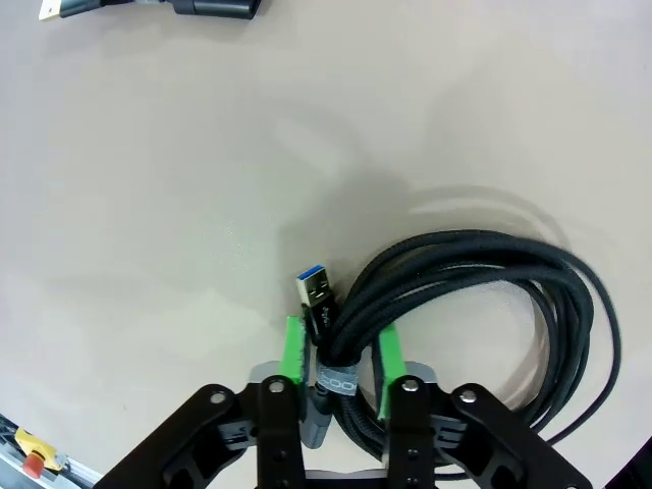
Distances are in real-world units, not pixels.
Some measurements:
The vector from the point at x=142, y=285 to the point at x=347, y=63 has a length of 13 cm.
Of the two, the point at x=609, y=405 and the point at x=167, y=231, the farther is the point at x=609, y=405.
Of the point at x=262, y=344 and the point at x=347, y=63, the camera is closer to the point at x=347, y=63.
The distance between the lens and the point at x=142, y=285 is 16 cm.
Measured point to point, the point at x=609, y=405 and the point at x=167, y=231 are 27 cm apart.
The distance from the camera to the point at x=626, y=123 is 11 cm.
